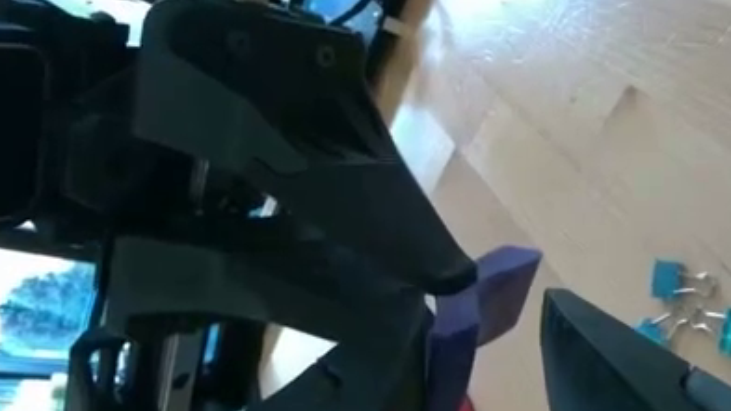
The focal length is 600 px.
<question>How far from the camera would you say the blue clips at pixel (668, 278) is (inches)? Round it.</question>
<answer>About 9 inches.</answer>
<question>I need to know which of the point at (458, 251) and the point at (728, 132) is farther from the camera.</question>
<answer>The point at (728, 132).</answer>
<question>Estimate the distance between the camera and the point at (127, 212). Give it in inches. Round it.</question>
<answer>About 6 inches.</answer>
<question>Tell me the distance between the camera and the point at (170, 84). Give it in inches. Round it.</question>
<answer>About 5 inches.</answer>
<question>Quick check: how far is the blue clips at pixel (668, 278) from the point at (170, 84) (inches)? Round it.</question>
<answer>About 8 inches.</answer>
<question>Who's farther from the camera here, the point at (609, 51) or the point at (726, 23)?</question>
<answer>The point at (609, 51).</answer>
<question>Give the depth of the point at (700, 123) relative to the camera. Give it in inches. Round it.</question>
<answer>About 9 inches.</answer>
